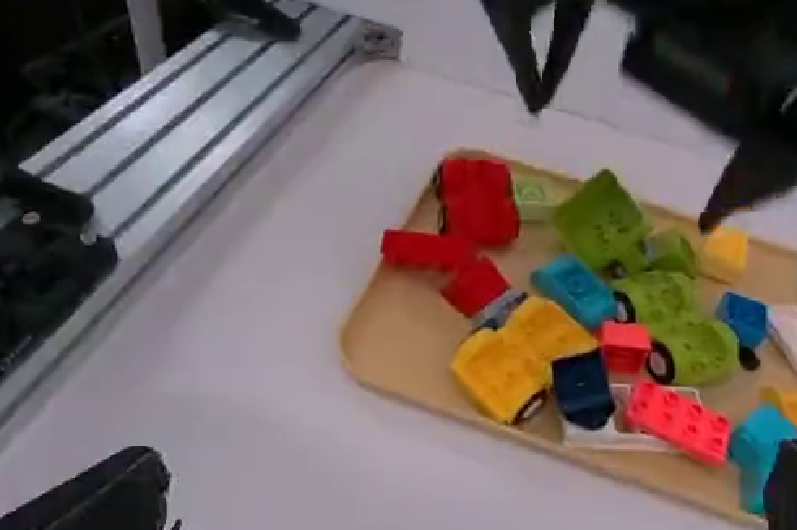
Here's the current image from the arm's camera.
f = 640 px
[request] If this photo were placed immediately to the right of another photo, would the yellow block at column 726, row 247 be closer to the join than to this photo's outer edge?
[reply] no
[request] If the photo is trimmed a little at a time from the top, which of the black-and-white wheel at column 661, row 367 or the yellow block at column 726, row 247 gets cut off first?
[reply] the yellow block
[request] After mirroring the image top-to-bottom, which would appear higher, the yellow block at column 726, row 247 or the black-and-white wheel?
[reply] the black-and-white wheel
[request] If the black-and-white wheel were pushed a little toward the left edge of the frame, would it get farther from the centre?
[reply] no
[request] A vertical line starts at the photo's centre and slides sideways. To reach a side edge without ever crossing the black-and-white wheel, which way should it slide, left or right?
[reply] left
